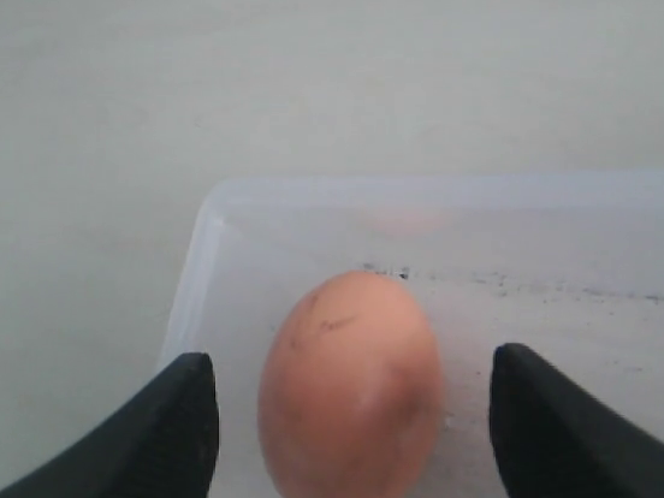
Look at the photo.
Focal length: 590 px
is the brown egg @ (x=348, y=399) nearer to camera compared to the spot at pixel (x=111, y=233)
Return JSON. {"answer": true}
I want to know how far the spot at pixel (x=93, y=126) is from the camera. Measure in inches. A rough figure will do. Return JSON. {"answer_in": 12}
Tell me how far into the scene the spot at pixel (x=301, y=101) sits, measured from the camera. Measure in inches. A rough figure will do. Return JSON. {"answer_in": 9}
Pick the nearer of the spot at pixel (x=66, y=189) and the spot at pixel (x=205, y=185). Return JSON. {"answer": "spot at pixel (x=205, y=185)"}
